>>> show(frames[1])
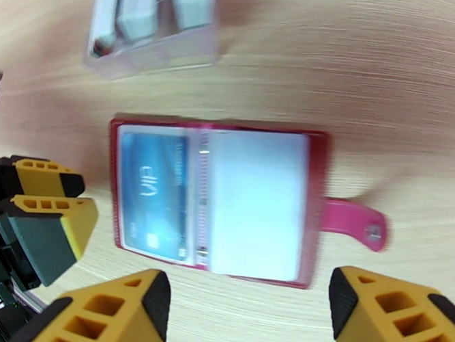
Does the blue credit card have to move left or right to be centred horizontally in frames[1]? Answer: right
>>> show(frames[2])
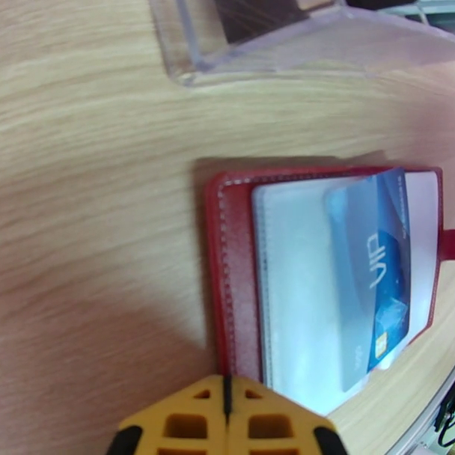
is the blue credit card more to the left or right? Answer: right
